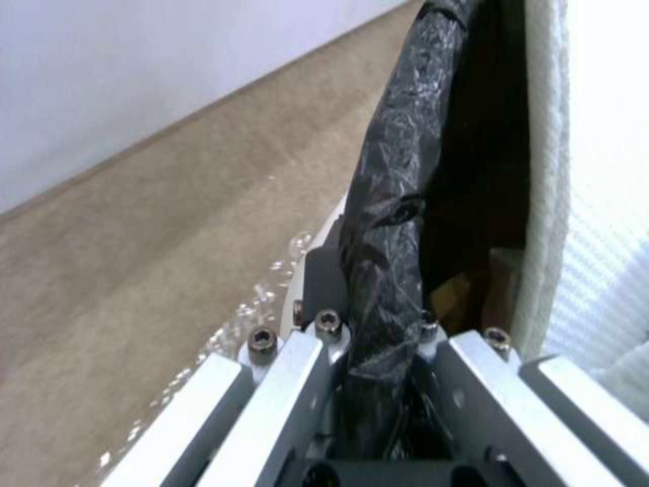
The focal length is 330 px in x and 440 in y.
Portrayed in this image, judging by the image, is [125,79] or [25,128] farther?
[125,79]

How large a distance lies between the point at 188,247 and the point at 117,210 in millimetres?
102

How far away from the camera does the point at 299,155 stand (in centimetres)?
58.4

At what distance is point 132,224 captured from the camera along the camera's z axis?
44.8cm

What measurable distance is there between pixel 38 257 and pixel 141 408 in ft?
0.624

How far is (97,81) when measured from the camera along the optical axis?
0.382 meters

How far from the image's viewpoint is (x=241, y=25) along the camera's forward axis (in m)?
0.497

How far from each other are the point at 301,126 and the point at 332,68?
165mm

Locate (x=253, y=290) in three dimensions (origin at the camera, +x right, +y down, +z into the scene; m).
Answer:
(-0.094, 0.050, 0.460)

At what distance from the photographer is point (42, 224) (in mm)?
414

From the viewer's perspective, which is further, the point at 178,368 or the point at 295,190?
the point at 295,190

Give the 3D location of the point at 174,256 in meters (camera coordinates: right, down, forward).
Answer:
(-0.199, 0.015, 0.446)

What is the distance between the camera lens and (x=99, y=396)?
0.361 m

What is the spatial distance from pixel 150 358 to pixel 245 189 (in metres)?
0.227

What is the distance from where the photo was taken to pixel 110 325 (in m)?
0.391

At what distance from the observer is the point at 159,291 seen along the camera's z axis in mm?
423

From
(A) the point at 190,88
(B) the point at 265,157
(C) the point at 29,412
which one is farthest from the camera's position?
(B) the point at 265,157

